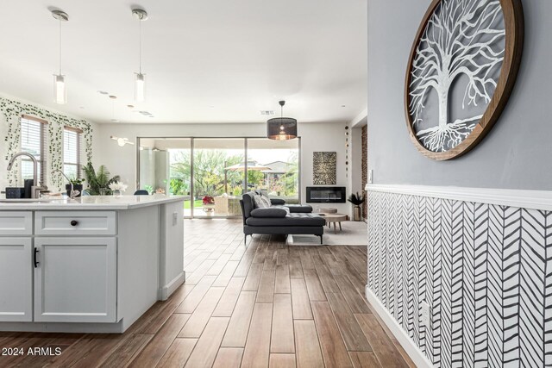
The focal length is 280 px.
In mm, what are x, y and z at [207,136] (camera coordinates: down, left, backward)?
(-1375, 1987, -8055)

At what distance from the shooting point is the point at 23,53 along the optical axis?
3.72 meters

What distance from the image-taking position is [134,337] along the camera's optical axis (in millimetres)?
1868

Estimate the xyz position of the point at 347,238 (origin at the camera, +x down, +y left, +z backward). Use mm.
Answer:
(1005, -1316, -5141)

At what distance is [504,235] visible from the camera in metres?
1.00

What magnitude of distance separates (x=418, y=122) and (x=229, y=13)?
2.26 metres

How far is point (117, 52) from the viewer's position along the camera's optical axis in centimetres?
367

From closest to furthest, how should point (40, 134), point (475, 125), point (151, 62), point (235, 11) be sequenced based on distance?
point (475, 125)
point (235, 11)
point (151, 62)
point (40, 134)

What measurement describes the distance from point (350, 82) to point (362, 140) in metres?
3.17

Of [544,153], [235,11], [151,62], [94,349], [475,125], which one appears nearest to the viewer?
[544,153]

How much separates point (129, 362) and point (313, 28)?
11.2ft

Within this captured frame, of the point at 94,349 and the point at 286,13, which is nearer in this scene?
the point at 94,349

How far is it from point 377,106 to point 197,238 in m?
4.07

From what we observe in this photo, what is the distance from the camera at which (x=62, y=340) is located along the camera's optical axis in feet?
5.98

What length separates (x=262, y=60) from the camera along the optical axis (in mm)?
3936

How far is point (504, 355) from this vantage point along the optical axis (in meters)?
1.01

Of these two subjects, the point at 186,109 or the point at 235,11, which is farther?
the point at 186,109

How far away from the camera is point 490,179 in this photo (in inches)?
42.8

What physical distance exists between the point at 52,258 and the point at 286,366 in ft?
5.49

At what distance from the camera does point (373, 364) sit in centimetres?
160

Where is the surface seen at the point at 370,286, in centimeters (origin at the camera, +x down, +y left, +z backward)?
(92, -85, -249)

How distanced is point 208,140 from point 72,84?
3.68 metres

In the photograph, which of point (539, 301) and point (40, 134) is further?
point (40, 134)
